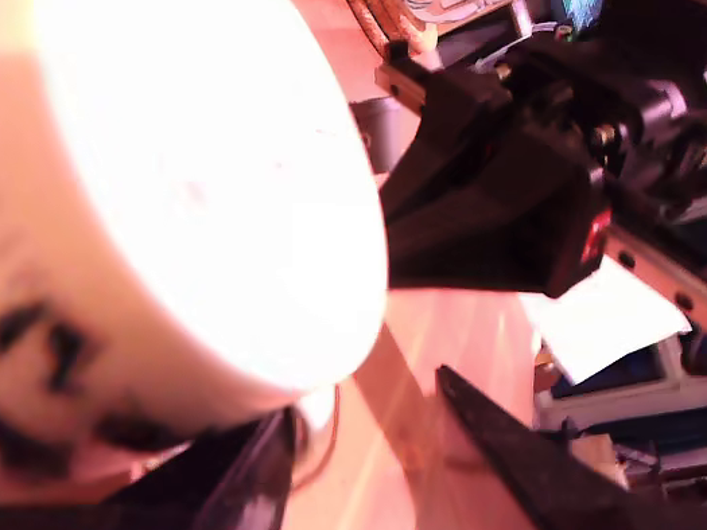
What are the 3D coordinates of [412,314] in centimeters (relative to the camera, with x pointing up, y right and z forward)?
(-2.8, 3.4, 34.9)

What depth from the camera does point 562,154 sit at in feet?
0.608

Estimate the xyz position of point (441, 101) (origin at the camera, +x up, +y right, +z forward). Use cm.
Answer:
(5.8, 3.1, 21.5)

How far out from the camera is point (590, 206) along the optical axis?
0.624 feet

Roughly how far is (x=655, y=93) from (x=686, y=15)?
0.120ft

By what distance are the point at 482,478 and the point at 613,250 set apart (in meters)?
0.131

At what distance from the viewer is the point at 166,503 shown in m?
0.081

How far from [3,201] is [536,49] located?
20.6 cm

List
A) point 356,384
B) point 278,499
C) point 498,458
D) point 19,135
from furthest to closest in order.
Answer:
point 356,384
point 278,499
point 498,458
point 19,135

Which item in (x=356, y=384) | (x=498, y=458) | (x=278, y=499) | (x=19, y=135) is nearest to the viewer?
(x=19, y=135)

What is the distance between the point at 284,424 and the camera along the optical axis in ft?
0.381

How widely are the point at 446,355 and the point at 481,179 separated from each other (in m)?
0.202

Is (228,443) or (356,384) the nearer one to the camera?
(228,443)

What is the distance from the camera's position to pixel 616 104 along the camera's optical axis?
206 mm

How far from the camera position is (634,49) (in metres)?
0.228

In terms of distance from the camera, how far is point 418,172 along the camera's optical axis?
0.669 ft

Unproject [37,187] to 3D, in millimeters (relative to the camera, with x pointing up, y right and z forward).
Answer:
(8, -32, 61)

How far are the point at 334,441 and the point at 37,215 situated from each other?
7.29 inches

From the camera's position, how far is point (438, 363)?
362 millimetres

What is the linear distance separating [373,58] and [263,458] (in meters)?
0.386

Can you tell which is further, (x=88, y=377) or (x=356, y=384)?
(x=356, y=384)

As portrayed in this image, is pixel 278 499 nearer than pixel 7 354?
No

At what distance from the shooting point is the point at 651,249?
0.194m
